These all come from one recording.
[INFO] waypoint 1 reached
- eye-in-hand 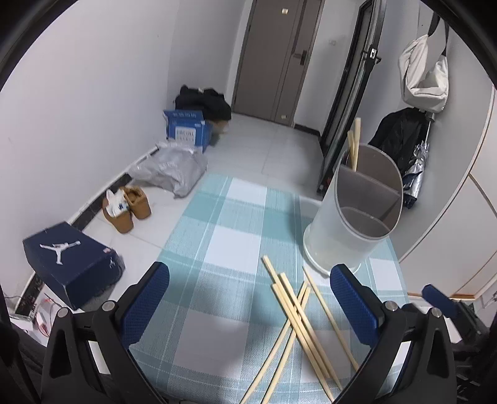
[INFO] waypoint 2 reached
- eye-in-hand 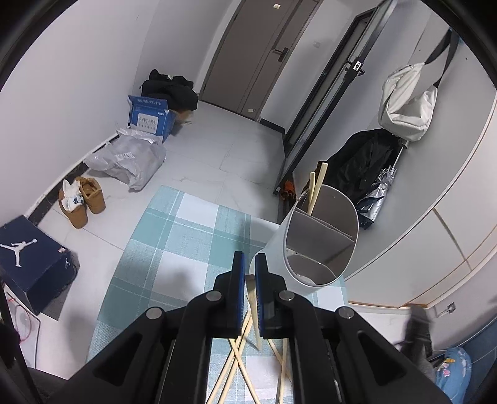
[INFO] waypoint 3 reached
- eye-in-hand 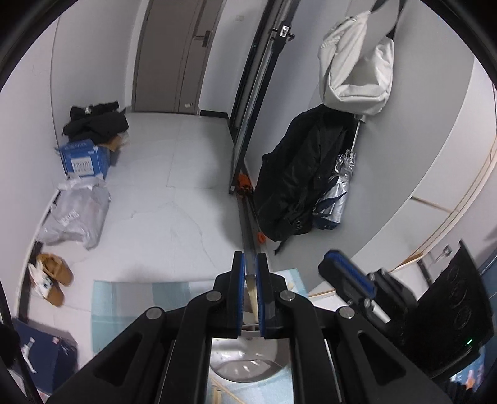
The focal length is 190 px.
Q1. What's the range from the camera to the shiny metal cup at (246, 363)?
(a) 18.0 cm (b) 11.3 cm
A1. (a) 18.0 cm

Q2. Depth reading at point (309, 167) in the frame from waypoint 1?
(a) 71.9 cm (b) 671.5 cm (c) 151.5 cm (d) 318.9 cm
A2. (c) 151.5 cm

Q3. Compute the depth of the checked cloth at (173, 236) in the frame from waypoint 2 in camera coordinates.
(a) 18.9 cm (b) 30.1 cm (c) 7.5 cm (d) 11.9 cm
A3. (b) 30.1 cm

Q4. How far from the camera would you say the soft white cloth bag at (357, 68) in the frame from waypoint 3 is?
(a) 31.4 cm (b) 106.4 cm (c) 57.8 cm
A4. (a) 31.4 cm

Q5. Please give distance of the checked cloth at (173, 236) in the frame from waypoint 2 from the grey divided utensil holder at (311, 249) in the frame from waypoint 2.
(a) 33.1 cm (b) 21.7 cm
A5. (b) 21.7 cm

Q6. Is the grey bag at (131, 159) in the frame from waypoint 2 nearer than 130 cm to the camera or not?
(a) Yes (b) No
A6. (a) Yes

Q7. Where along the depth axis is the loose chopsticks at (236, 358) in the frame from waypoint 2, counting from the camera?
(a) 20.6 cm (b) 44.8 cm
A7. (a) 20.6 cm

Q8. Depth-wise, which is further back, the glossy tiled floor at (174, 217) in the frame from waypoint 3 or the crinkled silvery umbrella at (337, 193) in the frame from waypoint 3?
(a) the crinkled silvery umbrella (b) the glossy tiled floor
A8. (b) the glossy tiled floor

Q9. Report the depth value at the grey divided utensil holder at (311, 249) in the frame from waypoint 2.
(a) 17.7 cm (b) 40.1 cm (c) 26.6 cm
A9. (c) 26.6 cm

